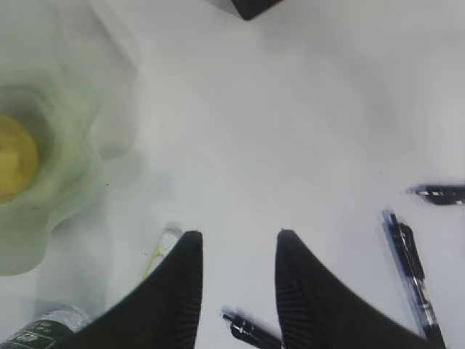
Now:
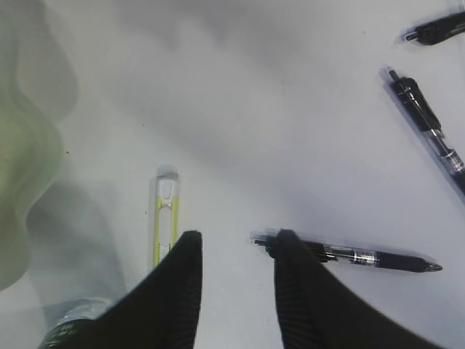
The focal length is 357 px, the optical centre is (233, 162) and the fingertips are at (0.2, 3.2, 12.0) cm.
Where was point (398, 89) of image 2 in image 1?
[394, 231]
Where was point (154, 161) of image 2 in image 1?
[170, 215]
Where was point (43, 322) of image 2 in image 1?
[31, 311]
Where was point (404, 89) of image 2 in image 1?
[400, 234]
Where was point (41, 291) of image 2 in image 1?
[41, 287]
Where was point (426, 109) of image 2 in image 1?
[415, 258]
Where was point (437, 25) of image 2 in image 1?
[446, 190]
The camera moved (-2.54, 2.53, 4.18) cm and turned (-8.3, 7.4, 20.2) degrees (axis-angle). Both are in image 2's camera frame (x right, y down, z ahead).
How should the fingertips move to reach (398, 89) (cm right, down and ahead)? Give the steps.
In image 1: (394, 231)
Lens distortion: small
With the camera's turn undone = (394, 231) rotated by (8.3, -7.4, -20.2) degrees = (345, 129)
Disparity in x = 345 - 398 = -53 px
Pixels from centre = 345 - 233 = 112 px
Depth = (focal length × move right - pixels from centre × move ahead) / disparity = (357 × (-2.54) - 112 × 4.18) / (-53) = (-906.78 - 468.16) / (-53) = -1374.94 / (-53) = 25.9 cm
Right of the camera = (x - centre x) × depth / focal length = (398 - 233) × 25.9 / 357 = 12.0 cm
Down from the camera = (y - centre y) × depth / focal length = (89 - 162) × 25.9 / 357 = -5.3 cm
From the fingertips = (right, down, depth) - fingertips = (12.0, -5.3, 25.9) - (0.2, 3.2, 12.0) = (11.8, -8.5, 13.9) cm
Would the fingertips close on that exact spot? no
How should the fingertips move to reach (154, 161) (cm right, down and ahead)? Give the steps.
In image 1: (170, 215)
Lens distortion: small
With the camera's turn undone = (170, 215) rotated by (8.3, -7.4, -20.2) degrees = (137, 191)
Disparity in y = 191 - 161 = 30 px
Pixels from centre = 191 - 162 = 29 px
Depth = (focal length × move down - pixels from centre × move ahead) / disparity = (357 × 2.53 - 29 × 4.18) / 30 = (903.21 - 121.22) / 30 = 781.99 / 30 = 26.1 cm
Right of the camera = (x - centre x) × depth / focal length = (154 - 233) × 26.1 / 357 = -5.8 cm
Down from the camera = (y - centre y) × depth / focal length = (161 - 162) × 26.1 / 357 = -0.1 cm
From the fingertips = (right, down, depth) - fingertips = (-5.8, -0.1, 26.1) - (0.2, 3.2, 12.0) = (-6.0, -3.3, 14.1) cm
Would the fingertips close on that exact spot? no
